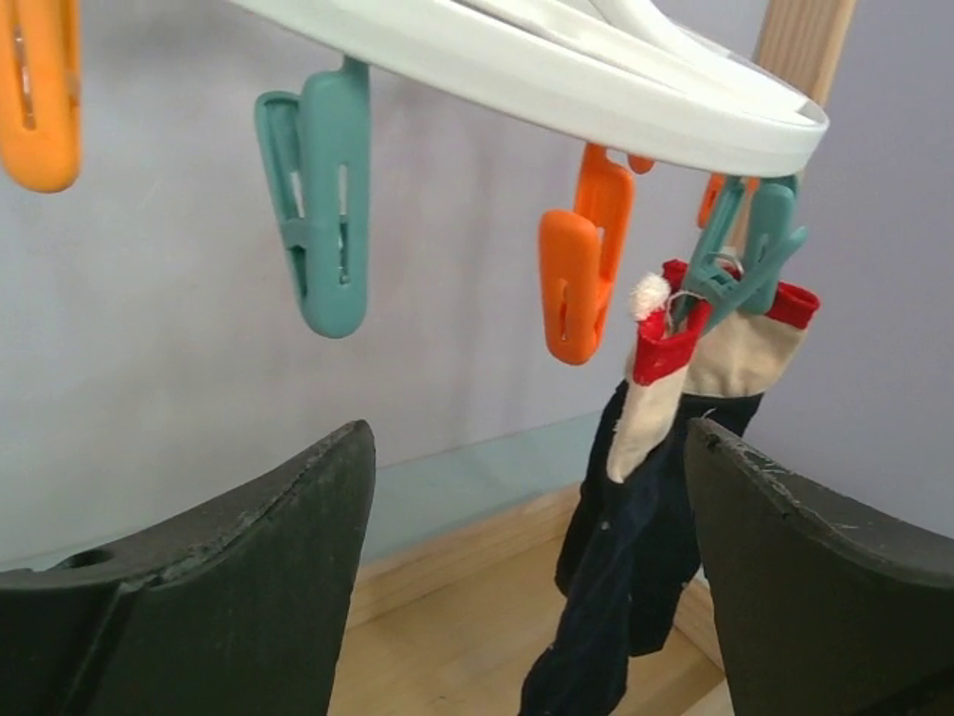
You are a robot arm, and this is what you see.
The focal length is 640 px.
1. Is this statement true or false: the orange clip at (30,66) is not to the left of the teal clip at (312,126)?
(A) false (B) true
A
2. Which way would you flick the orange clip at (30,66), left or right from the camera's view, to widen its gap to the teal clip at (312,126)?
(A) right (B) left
B
